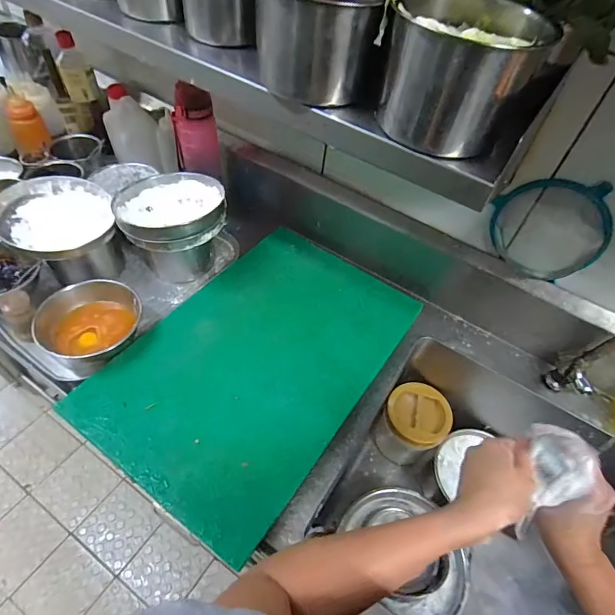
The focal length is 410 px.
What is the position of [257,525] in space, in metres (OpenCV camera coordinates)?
(-0.069, 0.303, 0.558)

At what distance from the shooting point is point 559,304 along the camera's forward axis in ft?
2.38

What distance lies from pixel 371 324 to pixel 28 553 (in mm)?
1234

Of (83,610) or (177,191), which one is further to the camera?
(83,610)

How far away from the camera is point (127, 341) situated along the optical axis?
2.376ft

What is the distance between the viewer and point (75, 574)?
116.4cm

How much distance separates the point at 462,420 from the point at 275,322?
1.619ft

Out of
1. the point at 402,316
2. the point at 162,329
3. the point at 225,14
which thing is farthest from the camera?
the point at 402,316

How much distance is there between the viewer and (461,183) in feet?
1.41

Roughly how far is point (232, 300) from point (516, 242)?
0.52 metres

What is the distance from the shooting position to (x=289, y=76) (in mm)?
466

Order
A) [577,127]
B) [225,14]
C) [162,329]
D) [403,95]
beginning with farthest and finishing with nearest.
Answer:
[162,329] > [577,127] > [225,14] > [403,95]

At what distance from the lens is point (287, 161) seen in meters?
0.92

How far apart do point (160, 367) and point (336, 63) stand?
0.52m

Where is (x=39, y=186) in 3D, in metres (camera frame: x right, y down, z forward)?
(-0.517, -0.233, 0.796)

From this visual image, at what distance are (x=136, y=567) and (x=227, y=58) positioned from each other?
1341 millimetres

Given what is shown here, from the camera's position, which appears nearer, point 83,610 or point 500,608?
point 500,608

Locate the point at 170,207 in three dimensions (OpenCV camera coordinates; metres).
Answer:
(-0.276, -0.201, 0.832)

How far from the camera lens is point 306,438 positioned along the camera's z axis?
64.4cm

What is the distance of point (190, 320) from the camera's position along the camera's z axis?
0.74 m

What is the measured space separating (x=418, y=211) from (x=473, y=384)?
1.229 ft

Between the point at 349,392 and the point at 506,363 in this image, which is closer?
the point at 349,392

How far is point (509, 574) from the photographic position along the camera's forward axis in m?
0.82
